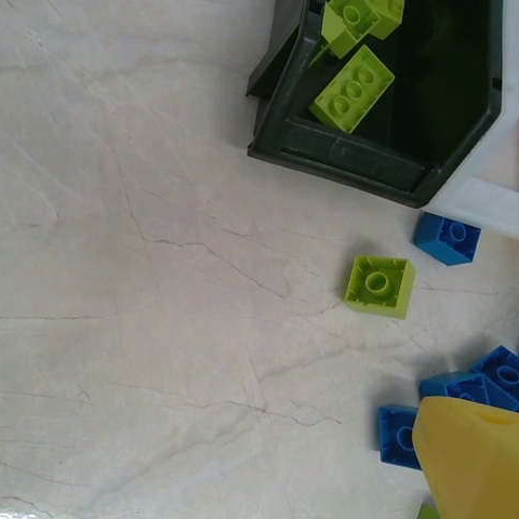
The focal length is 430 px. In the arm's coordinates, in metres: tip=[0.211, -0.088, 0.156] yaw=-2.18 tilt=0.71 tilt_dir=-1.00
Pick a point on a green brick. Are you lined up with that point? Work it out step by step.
Green brick: pixel (381, 283)
Spot straight below the gripper: (115, 376)
Error right in the picture ≈ 0.155 m
Error up in the picture ≈ 0.053 m
Picture right, in the arm's axes = (cos(yaw), sin(yaw)) = (cos(-2.18), sin(-2.18)) = (-0.572, -0.820)
Picture up, in the arm's axes = (-sin(yaw), cos(yaw)) = (0.820, -0.572)
Move = error right × picture right + error up × picture up = 0.155 × (-0.572, -0.820) + 0.053 × (0.820, -0.572) = (-0.045, -0.157) m
New position = tip + move = (0.211, -0.088) + (-0.045, -0.157) = (0.166, -0.245) m
Distance to move = √((-0.045)² + (-0.157)²) = 0.163 m
Lined up (within 0.02 m)? 0.163 ≥ 0.02, so no
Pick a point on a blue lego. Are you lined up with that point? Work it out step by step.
Blue lego: pixel (450, 240)
Spot straight below the gripper: (115, 376)
Error right in the picture ≈ 0.210 m
Error up in the picture ≈ 0.083 m
Picture right, in the arm's axes = (cos(yaw), sin(yaw)) = (cos(-2.18), sin(-2.18)) = (-0.572, -0.820)
Picture up, in the arm's axes = (-sin(yaw), cos(yaw)) = (0.820, -0.572)
Move = error right × picture right + error up × picture up = 0.210 × (-0.572, -0.820) + 0.083 × (0.820, -0.572) = (-0.052, -0.220) m
New position = tip + move = (0.211, -0.088) + (-0.052, -0.220) = (0.159, -0.308) m
Distance to move = √((-0.052)² + (-0.220)²) = 0.226 m
Lined up (within 0.02 m)? 0.226 ≥ 0.02, so no
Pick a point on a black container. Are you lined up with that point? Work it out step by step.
Black container: pixel (440, 105)
Spot straight below the gripper: (115, 376)
Error right in the picture ≈ 0.186 m
Error up in the picture ≈ 0.162 m
Picture right, in the arm's axes = (cos(yaw), sin(yaw)) = (cos(-2.18), sin(-2.18)) = (-0.572, -0.820)
Picture up, in the arm's axes = (-sin(yaw), cos(yaw)) = (0.820, -0.572)
Move = error right × picture right + error up × picture up = 0.186 × (-0.572, -0.820) + 0.162 × (0.820, -0.572) = (0.026, -0.245) m
New position = tip + move = (0.211, -0.088) + (0.026, -0.245) = (0.237, -0.333) m
Distance to move = √(0.026² + (-0.245)²) = 0.246 m
Lined up (within 0.02 m)? 0.246 ≥ 0.02, so no
